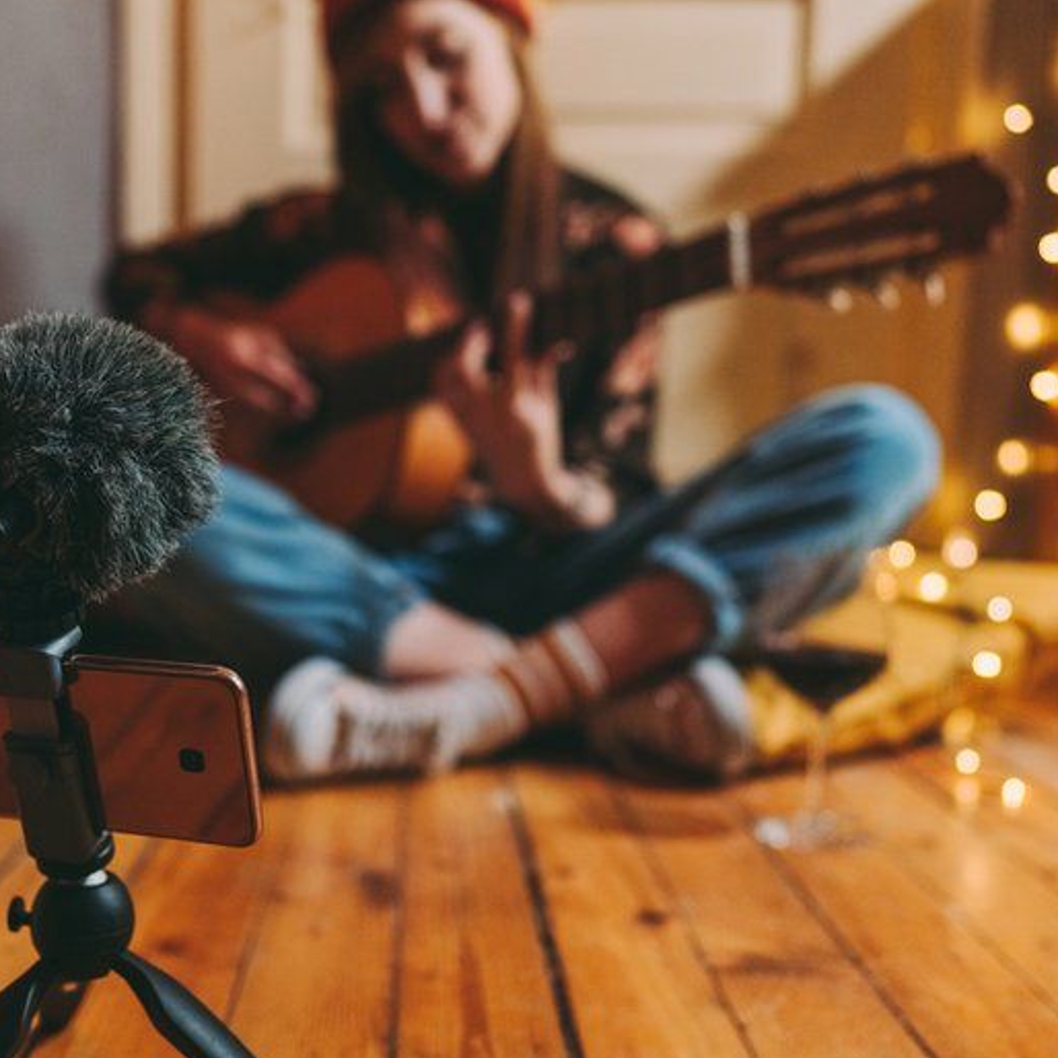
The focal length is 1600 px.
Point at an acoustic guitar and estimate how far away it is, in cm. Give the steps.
Location: (591, 309)
Endpoints: (221, 445), (1005, 186)
Size in pixels = sqrt((1005 - 221)^2 + (445 - 186)^2) = 826 px
Actual size ≈ 75.2 cm
Distance from the camera = focal length * actual size / size in pixels = 1600 * 75.2 / 826 = 145.7 cm
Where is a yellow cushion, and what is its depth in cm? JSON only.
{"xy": [949, 647], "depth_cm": 152.1}
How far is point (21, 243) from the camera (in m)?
1.911
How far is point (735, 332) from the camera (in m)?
1.882
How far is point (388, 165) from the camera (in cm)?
162.5
